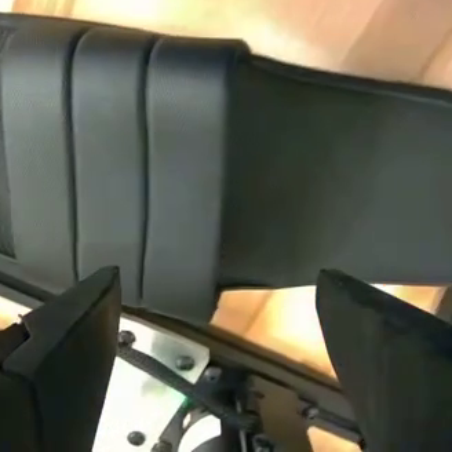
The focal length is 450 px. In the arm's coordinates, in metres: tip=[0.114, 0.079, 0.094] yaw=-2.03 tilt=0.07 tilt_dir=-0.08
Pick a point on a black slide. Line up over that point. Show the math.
Black slide: pixel (204, 177)
Where the gripper would land: (213, 218)
Error right in the picture ≈ -0.003 m
Error up in the picture ≈ 0.015 m
Picture right, in the arm's axes = (cos(yaw), sin(yaw)) = (cos(-2.03), sin(-2.03)) = (-0.443, -0.896)
Picture up, in the arm's axes = (-sin(yaw), cos(yaw)) = (0.896, -0.443)
Move = error right × picture right + error up × picture up = -0.003 × (-0.443, -0.896) + 0.015 × (0.896, -0.443) = (0.015, -0.004) m
Goal = tip + move = (0.114, 0.079) + (0.015, -0.004) = (0.129, 0.075) m
Distance to move = √(0.015² + (-0.004)²) = 0.016 m
Already lined up (within 0.02 m)? 0.016 < 0.02, so yes
